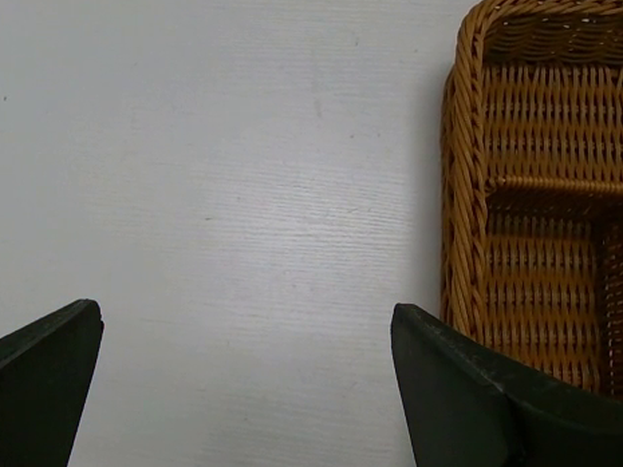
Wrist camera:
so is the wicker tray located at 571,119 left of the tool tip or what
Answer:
no
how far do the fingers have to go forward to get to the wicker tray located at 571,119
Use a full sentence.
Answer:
In the pointing direction, the distance still to close between the jaws and the wicker tray located at 571,119 is 21.8 cm.
